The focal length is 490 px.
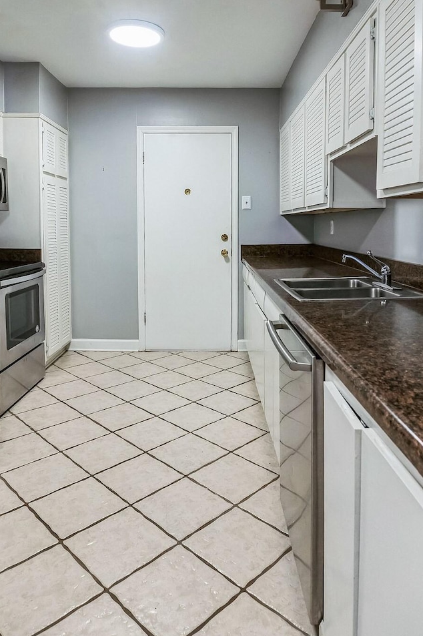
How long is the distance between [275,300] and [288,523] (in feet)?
2.82

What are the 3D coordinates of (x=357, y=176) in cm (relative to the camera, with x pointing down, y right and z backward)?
(-73, 75, -254)

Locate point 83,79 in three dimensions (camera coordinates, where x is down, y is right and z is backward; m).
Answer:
(-2.00, -1.08, -4.14)

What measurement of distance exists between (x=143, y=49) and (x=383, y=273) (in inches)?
96.7

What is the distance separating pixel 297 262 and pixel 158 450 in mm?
1876

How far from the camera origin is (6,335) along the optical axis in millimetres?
3002

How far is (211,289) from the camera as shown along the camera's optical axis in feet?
15.1

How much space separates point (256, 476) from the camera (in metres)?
2.26

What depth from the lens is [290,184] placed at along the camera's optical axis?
3.80m

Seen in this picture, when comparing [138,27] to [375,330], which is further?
[138,27]

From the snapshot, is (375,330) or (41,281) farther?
(41,281)

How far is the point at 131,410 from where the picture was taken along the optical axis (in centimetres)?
311

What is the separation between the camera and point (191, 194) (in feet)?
14.8

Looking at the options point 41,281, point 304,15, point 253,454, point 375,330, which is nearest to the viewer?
point 375,330

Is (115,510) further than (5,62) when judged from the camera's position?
No

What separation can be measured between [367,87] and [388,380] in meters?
1.36

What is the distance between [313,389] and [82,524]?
3.84ft

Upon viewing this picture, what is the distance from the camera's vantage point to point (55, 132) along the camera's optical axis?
4053mm

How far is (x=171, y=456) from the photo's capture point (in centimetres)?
248

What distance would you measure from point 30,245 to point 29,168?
58 centimetres

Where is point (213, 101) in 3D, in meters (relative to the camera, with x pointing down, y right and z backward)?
(-1.94, 0.02, -4.40)

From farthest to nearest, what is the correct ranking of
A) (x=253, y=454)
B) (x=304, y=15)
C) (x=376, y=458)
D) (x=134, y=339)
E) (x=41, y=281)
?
(x=134, y=339)
(x=41, y=281)
(x=304, y=15)
(x=253, y=454)
(x=376, y=458)

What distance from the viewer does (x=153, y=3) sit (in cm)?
278
